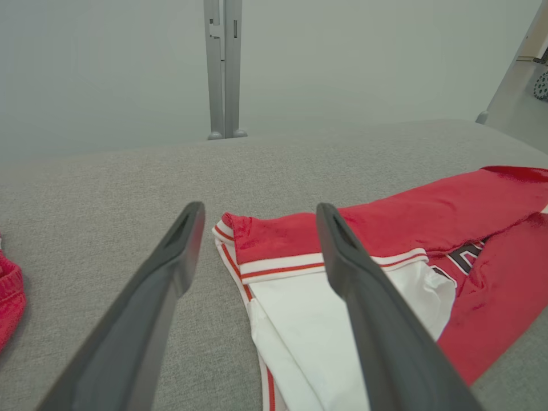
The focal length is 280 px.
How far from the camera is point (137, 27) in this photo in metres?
0.538

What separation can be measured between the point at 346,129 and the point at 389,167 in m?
0.150

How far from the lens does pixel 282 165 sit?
39.3 cm

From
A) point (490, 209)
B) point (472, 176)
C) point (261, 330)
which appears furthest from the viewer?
point (472, 176)

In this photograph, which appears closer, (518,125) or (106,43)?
(106,43)

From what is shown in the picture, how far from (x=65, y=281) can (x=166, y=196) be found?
132 mm

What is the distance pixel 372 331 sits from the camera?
0.219 ft

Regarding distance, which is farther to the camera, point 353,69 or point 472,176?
point 353,69

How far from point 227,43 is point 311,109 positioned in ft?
1.014

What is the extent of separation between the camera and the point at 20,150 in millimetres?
599

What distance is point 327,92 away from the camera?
31.71 inches

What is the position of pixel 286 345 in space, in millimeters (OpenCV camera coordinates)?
(8, 100, 203)

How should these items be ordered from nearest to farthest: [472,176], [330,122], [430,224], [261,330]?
[261,330] < [430,224] < [472,176] < [330,122]

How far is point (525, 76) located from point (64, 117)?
152.45 inches

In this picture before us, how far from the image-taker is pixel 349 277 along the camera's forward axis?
0.082 m

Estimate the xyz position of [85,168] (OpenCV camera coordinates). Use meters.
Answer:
(-0.259, -0.051, 0.357)

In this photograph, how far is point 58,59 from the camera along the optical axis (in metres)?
0.518

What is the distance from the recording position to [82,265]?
237 mm

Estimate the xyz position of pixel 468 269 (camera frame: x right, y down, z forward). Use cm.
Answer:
(18.7, 6.1, 28.3)

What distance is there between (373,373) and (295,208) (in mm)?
261

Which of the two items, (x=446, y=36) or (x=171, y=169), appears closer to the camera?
(x=171, y=169)

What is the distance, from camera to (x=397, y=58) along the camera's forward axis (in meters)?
0.815

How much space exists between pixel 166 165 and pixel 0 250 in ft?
0.660
